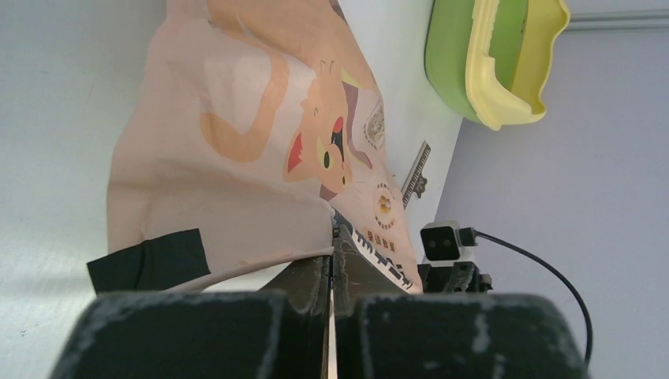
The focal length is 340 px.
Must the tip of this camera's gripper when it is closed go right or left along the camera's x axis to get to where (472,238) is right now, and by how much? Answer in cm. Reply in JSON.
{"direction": "right", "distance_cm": 15.9}

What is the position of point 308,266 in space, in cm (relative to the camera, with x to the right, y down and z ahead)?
(-0.8, 2.2, 9.6)

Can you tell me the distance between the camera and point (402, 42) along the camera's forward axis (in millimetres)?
449

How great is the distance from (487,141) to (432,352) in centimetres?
85.9

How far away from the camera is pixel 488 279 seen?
1.163 feet

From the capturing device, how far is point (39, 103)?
0.15 m

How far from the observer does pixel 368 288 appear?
79 millimetres

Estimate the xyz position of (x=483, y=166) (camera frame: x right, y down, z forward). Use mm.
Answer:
(349, -58, 799)

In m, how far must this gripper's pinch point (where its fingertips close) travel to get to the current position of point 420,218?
0.56

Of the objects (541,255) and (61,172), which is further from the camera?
(541,255)

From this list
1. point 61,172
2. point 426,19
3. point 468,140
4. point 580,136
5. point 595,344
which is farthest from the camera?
point 468,140

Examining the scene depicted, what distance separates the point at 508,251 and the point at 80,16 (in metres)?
0.80

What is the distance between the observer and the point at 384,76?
0.43 m

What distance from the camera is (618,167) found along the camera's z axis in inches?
26.45

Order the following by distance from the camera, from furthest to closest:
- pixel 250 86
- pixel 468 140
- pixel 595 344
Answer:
pixel 468 140, pixel 595 344, pixel 250 86

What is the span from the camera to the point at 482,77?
1.546 ft

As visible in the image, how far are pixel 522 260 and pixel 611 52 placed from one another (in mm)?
481

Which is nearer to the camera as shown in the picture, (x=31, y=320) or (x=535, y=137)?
(x=31, y=320)

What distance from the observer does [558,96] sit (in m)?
0.75

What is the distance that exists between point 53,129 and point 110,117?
2.6cm

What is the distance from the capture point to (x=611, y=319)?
0.63m

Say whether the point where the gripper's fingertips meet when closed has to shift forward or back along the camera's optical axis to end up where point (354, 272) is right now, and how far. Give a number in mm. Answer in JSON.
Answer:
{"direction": "back", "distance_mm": 58}

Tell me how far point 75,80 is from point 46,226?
0.07 metres

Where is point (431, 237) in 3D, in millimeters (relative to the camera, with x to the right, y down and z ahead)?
(111, 54, 394)

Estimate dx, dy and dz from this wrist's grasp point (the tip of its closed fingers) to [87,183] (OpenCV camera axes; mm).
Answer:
(-131, -21, 30)

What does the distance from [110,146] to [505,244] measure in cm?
75.9

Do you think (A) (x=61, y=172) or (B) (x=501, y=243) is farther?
(B) (x=501, y=243)
